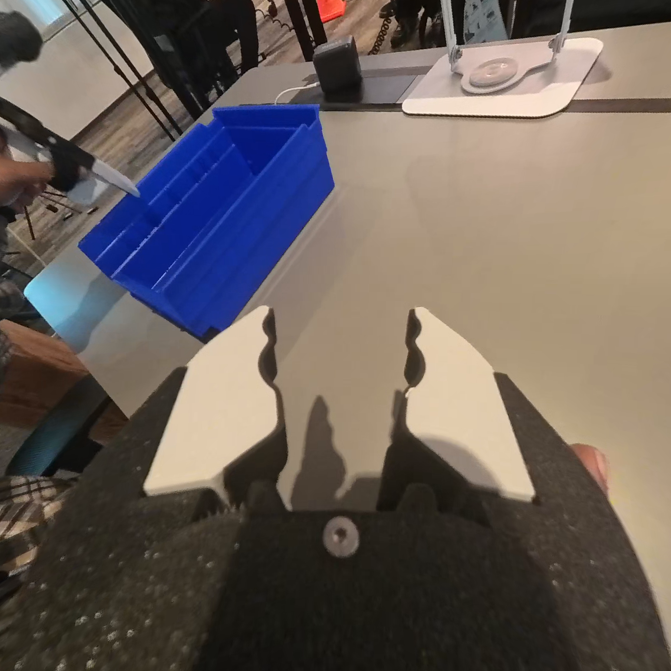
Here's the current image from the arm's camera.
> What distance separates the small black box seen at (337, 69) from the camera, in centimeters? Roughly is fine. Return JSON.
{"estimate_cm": 53}
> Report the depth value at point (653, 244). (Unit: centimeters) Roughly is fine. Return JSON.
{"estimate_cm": 25}
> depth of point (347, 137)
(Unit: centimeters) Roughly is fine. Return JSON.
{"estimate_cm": 48}
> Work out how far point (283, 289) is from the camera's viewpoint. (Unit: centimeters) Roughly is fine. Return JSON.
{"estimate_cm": 37}
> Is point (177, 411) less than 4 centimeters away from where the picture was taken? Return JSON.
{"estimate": false}
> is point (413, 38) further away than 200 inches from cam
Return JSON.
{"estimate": false}
